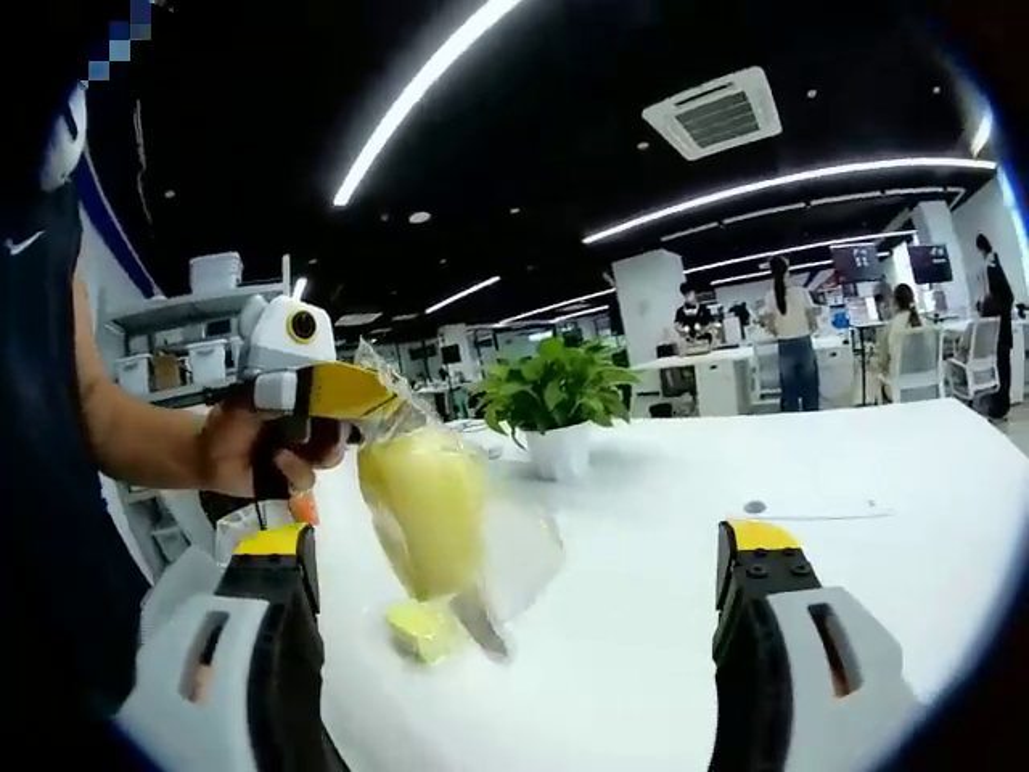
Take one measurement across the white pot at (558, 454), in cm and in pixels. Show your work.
Actual span: about 13.4 cm
Opposite edges: (531, 458), (589, 450)
Apparent span = sqrt((589 - 531)^2 + (458 - 450)^2) = 59 px
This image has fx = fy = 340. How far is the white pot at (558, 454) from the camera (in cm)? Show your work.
Distance from the camera = focal length * actual span / apparent span = 340 * 13.4 / 59 = 77.2 cm
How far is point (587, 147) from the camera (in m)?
2.346
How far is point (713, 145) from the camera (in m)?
1.769
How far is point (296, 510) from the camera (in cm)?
63.2
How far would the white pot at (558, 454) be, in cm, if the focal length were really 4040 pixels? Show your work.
Distance from the camera = focal length * actual span / apparent span = 4040 * 13.4 / 59 = 917.6 cm
